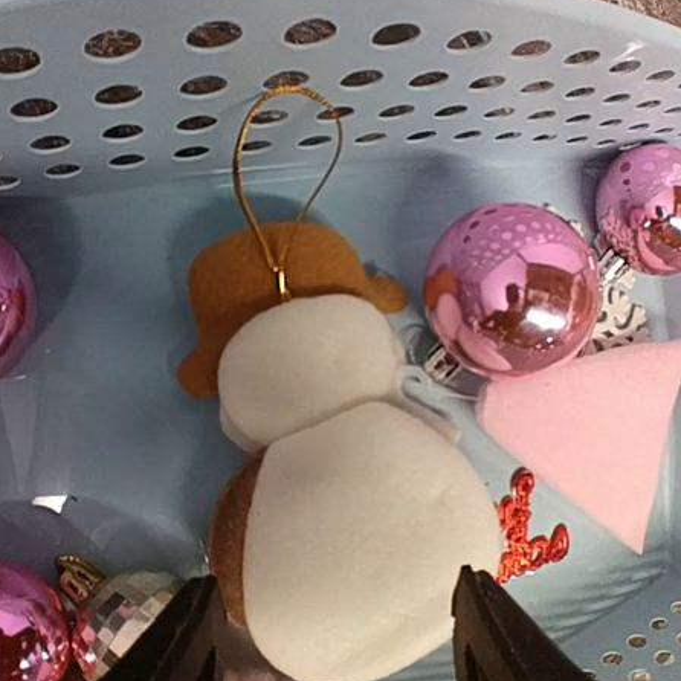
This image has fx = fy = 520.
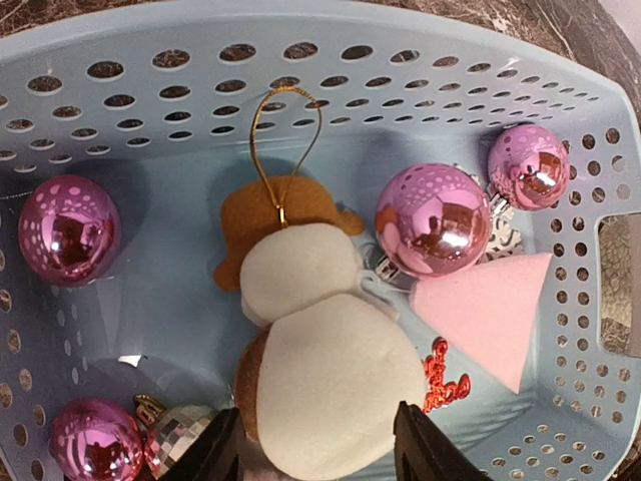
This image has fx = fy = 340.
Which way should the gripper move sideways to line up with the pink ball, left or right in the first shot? right
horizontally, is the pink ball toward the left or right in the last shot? right
